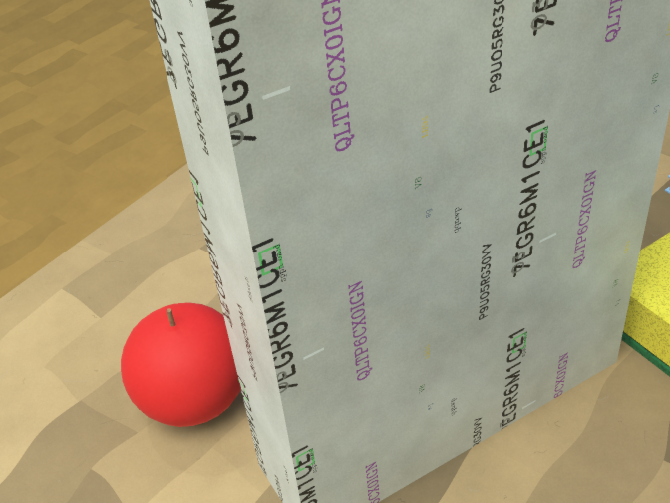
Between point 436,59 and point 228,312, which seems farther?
point 228,312

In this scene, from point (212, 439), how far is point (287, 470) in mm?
85

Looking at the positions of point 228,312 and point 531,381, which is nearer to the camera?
point 228,312

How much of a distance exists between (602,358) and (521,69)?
0.209 m

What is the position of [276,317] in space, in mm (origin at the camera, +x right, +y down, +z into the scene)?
(-20, 23, 305)

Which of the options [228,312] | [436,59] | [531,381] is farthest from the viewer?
[531,381]

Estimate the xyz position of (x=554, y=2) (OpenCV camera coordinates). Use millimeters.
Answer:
(73, -82, 289)

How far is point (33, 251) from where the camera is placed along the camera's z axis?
1.781m

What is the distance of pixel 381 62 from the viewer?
26.5 cm

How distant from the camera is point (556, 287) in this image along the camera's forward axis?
391mm

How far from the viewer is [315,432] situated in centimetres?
35.6

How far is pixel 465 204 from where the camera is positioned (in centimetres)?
32.4

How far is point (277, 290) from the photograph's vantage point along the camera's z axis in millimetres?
298

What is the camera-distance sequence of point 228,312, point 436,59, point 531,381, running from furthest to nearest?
point 531,381 → point 228,312 → point 436,59

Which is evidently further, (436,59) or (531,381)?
(531,381)

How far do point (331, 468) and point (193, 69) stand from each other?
193 mm

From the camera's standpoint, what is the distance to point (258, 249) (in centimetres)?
28.2

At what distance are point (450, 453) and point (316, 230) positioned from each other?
0.595 feet

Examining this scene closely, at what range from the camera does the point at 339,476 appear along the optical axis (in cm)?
38.4

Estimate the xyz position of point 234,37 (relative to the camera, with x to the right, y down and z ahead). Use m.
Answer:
(-0.027, -0.057, 0.234)

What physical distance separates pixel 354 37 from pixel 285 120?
0.031 m

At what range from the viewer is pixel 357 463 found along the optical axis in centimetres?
38.6
